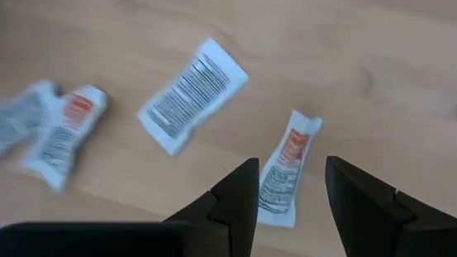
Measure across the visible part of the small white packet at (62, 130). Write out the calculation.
Actual size ≈ 6.0 cm
Endpoints: (40, 172), (86, 85)
Size in the image = √((86 - 40)² + (172 - 85)²) = 98 px
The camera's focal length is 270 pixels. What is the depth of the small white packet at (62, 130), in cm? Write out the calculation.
Distance from the camera = focal length × actual size / size in the image = 270 × 6.0 / 98 = 16.5 cm
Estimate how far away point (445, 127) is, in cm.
13.7
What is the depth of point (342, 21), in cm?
13.9
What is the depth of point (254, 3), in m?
0.143
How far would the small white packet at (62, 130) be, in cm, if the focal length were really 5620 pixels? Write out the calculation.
Distance from the camera = focal length × actual size / size in the image = 5620 × 6.0 / 98 = 344.1 cm
